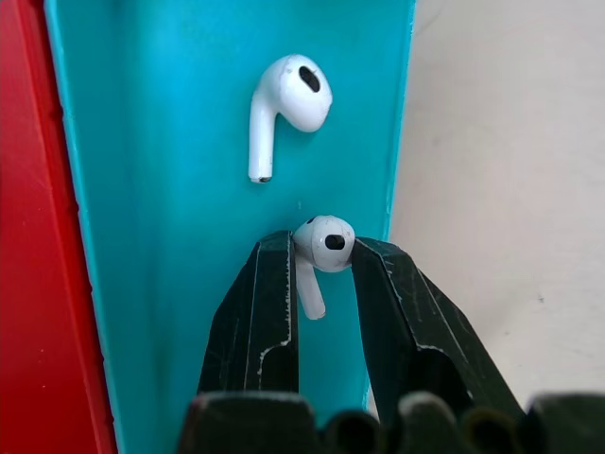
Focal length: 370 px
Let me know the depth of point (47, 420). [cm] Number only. 7.8
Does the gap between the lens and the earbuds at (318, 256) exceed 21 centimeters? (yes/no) No.
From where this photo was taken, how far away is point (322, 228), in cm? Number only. 9.3
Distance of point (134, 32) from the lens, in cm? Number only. 7.9
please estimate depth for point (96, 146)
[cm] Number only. 6.9
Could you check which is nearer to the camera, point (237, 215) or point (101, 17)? point (101, 17)
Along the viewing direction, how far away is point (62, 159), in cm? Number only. 6.4
